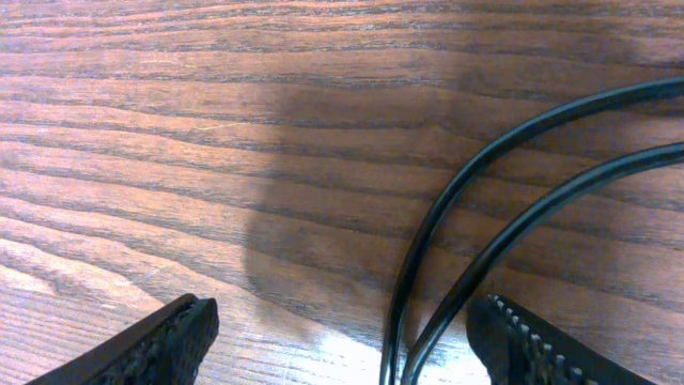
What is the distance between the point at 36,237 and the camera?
14.4 cm

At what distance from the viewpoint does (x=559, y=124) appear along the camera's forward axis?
9.0cm

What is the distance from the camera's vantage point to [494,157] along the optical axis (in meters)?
0.094

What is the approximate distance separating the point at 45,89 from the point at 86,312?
0.091 metres

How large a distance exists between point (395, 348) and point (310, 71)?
8.9cm

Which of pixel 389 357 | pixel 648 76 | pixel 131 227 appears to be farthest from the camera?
pixel 131 227

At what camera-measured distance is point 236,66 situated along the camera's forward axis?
0.114 metres

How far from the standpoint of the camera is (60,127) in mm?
137

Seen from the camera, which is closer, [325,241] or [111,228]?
[325,241]

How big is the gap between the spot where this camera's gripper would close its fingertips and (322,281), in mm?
18

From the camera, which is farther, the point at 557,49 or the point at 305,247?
the point at 305,247

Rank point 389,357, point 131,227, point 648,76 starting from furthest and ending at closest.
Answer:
point 131,227 → point 389,357 → point 648,76

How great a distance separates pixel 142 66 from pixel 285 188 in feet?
0.232

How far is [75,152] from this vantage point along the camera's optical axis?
135 millimetres

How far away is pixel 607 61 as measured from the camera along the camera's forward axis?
87 mm

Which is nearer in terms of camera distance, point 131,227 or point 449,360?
point 449,360

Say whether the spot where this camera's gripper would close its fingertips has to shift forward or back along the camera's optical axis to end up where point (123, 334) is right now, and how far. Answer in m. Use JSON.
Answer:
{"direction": "back", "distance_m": 0.026}

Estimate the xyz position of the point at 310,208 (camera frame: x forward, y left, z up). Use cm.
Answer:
(11.1, 1.1, -0.5)

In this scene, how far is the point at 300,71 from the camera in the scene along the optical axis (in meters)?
0.109

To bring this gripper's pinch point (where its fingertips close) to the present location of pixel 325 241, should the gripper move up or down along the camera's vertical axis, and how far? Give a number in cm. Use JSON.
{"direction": "up", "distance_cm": 1.9}

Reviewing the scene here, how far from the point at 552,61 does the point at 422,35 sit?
0.035 metres

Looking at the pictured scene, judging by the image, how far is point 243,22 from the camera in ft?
0.370

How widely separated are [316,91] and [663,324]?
11.2cm

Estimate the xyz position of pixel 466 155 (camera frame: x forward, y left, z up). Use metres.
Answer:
(0.097, -0.034, 0.011)

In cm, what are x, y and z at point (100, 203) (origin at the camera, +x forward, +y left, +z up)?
(13.3, 9.4, -0.4)

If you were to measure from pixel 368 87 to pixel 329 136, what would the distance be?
1.9 centimetres

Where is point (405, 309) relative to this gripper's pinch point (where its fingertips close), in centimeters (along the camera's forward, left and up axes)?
(0.9, -1.9, -0.1)
